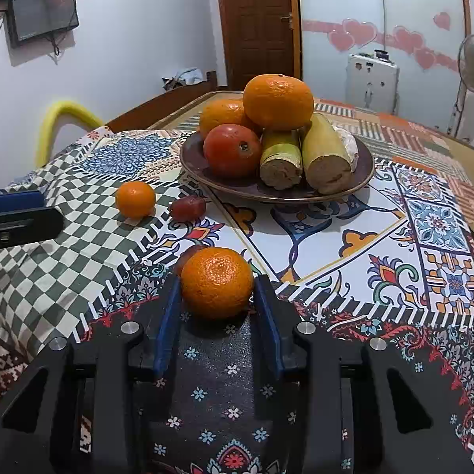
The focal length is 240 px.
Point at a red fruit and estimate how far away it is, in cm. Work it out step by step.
Pixel: (232, 147)
Opposite edges: (203, 151), (261, 151)
Apparent size = 261 - 203 = 58 px
Actual size ≈ 4.7 cm
Depth = focal length · actual size / apparent size = 240 · 4.7 / 58 = 19.4 cm
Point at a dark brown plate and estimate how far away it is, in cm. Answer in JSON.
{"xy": [194, 167], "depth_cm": 21.6}
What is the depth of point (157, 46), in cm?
153.8
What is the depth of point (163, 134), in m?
0.356
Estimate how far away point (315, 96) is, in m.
1.743
